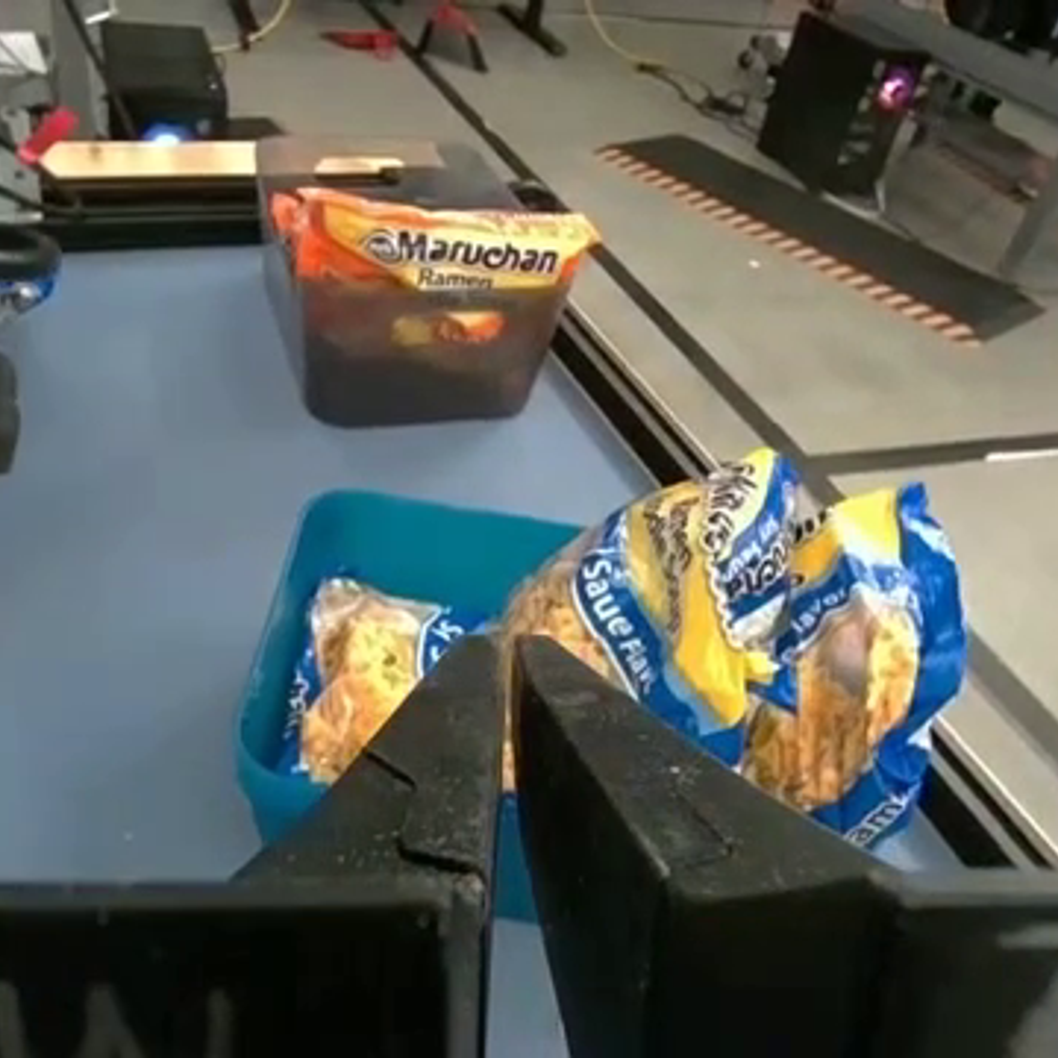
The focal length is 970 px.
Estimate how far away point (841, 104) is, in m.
3.042
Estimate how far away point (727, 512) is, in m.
0.272
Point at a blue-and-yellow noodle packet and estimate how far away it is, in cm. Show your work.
Location: (768, 618)
Opposite edges: (621, 511), (943, 699)
Span in the image = sqrt((943 - 621)^2 + (699 - 511)^2) = 373 px
True span ≈ 10.4 cm
Depth = focal length * true span / span in the image = 970 * 10.4 / 373 = 27.0 cm
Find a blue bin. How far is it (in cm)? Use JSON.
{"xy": [433, 553], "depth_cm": 35.1}
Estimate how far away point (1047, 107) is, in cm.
264.9
